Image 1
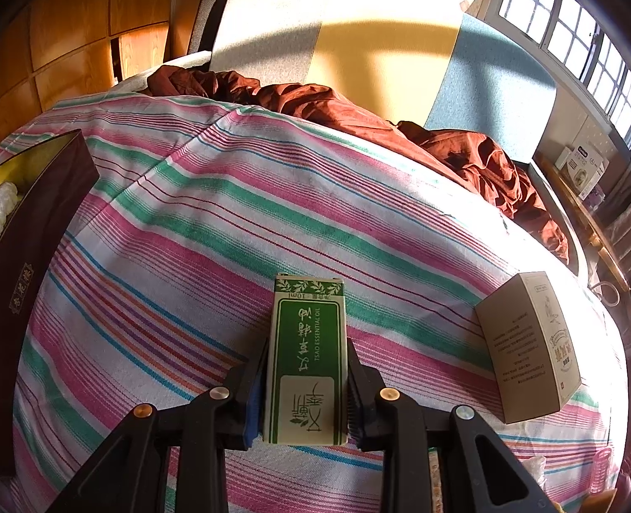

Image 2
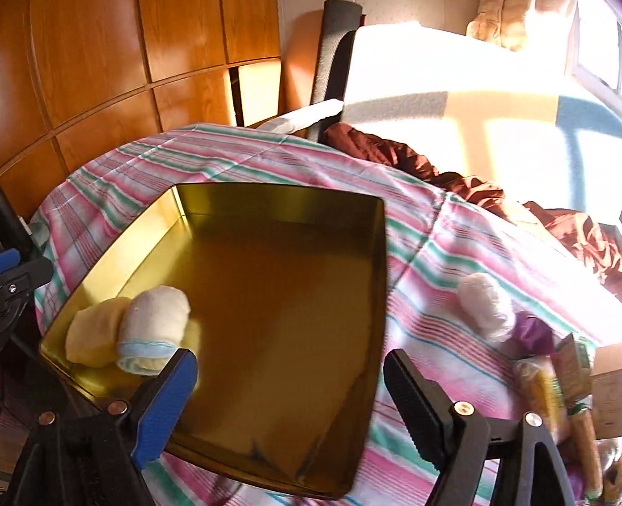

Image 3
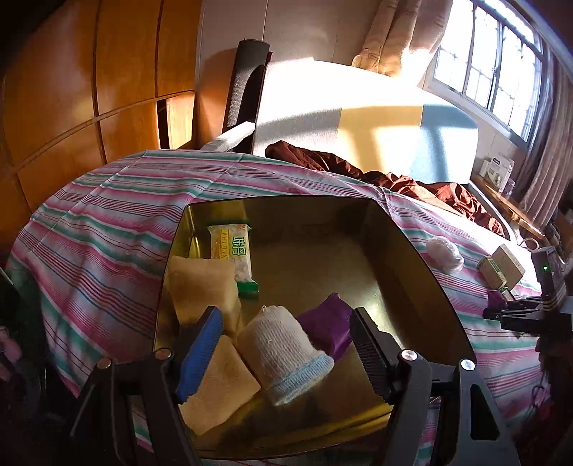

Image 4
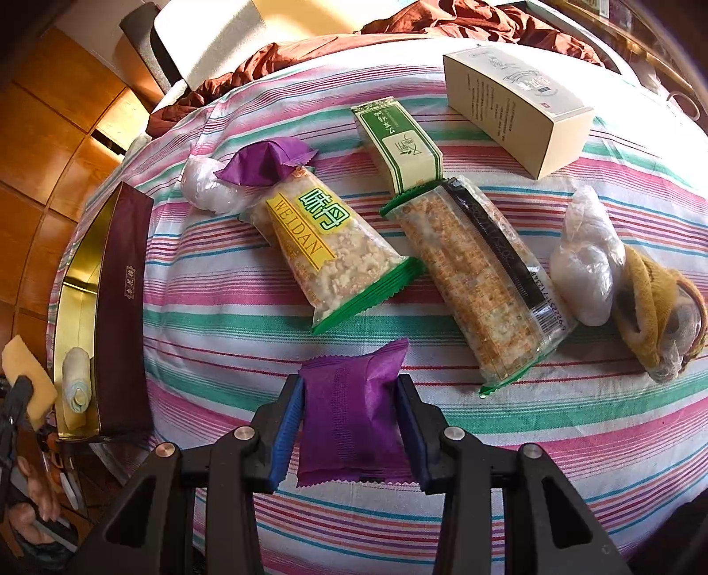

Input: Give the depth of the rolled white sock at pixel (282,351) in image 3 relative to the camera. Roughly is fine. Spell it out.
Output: one hundred forty-eight millimetres
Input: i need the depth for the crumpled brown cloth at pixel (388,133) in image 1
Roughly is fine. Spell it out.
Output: two hundred seventy-eight millimetres
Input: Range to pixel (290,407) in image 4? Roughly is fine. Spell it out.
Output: ninety-two millimetres
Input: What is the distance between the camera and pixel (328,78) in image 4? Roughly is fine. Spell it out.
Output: two hundred nine millimetres
